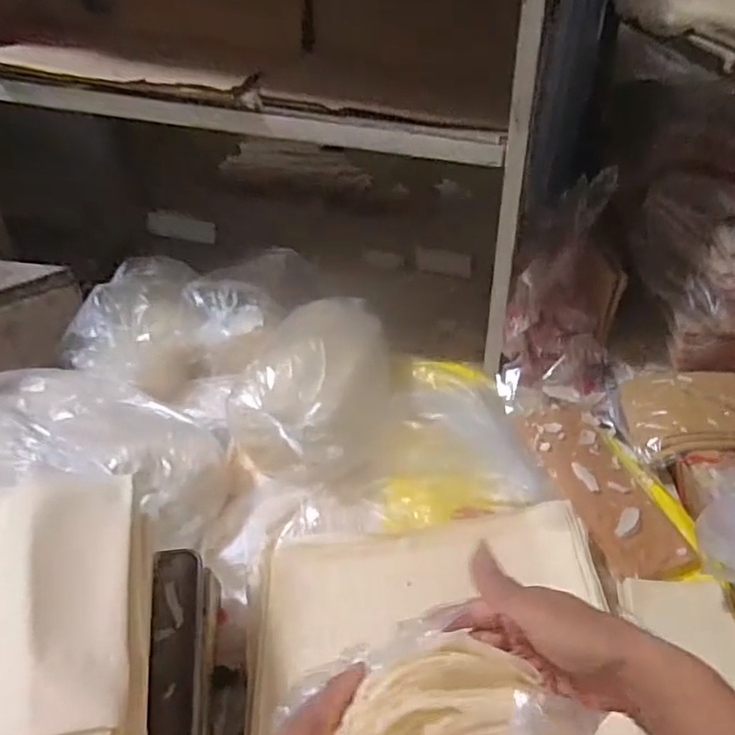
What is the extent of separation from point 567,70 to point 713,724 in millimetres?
1185

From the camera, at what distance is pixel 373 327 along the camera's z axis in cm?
94.0

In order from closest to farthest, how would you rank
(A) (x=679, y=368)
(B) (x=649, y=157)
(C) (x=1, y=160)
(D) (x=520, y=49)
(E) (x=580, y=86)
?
(D) (x=520, y=49) → (A) (x=679, y=368) → (B) (x=649, y=157) → (E) (x=580, y=86) → (C) (x=1, y=160)

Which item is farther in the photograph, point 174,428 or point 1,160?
point 1,160

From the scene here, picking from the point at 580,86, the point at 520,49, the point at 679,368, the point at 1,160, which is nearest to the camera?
the point at 520,49

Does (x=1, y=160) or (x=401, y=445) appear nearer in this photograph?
(x=401, y=445)

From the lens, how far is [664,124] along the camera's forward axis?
104.7cm

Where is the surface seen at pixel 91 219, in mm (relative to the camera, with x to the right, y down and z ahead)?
(-499, -266, 1391)

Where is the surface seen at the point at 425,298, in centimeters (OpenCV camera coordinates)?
(12.8, -12.9, 123.3)

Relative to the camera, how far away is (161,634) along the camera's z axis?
0.52 meters

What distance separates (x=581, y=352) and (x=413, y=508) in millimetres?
378

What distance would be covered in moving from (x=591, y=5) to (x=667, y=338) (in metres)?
0.60

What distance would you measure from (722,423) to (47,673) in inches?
30.44

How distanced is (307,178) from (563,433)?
0.82 meters

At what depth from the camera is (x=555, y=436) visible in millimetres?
813

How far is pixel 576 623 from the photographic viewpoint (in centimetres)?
30.0

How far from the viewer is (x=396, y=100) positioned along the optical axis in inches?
44.58

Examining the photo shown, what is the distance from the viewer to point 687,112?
1.01 m

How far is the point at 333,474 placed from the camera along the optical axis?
2.540ft

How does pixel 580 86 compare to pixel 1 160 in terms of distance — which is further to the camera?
pixel 1 160

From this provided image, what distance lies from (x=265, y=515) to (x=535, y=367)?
0.45m

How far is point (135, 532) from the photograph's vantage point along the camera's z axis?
52.4 cm

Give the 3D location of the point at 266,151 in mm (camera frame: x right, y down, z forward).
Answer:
(-171, -411, 1360)
